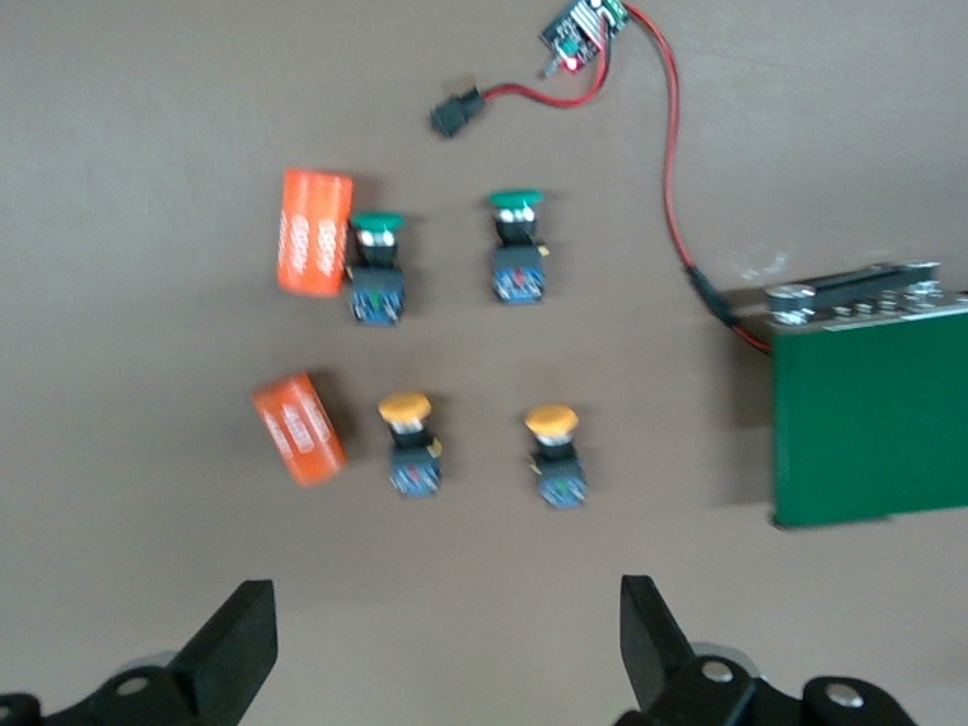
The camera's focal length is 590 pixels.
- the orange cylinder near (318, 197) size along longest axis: 0.083 m
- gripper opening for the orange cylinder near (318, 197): 0.045 m
